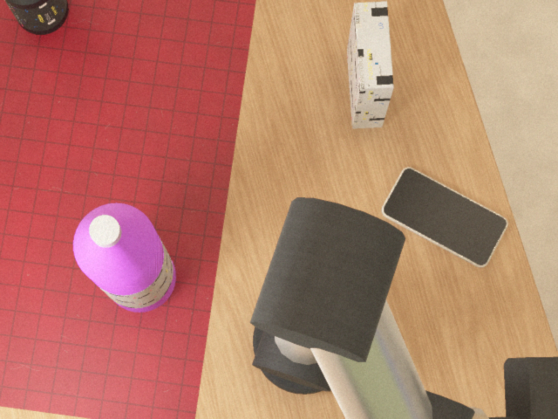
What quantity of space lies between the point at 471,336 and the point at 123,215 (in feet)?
1.595

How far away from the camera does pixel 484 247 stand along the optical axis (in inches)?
59.19

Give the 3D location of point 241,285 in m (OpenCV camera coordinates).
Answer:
(-0.046, 0.094, 1.503)

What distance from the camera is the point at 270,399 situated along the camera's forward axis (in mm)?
1474

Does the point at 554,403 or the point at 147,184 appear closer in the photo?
the point at 554,403

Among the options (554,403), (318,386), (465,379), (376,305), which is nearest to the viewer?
(376,305)

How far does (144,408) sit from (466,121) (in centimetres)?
54.1

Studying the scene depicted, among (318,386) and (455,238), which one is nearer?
(318,386)

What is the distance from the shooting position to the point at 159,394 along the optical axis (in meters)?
1.476

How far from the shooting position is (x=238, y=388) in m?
1.477

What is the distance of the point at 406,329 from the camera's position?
149.1 centimetres

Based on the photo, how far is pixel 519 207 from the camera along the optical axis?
223.3 centimetres

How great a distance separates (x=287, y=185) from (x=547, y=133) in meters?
0.888

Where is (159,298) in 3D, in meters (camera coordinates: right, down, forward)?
(-0.143, 0.107, 1.457)

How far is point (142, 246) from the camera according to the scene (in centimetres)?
125.5

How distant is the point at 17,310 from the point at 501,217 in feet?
2.009

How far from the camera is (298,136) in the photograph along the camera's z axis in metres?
1.542

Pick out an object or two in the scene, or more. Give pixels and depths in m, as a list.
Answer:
- box (370,65): 1.385 m
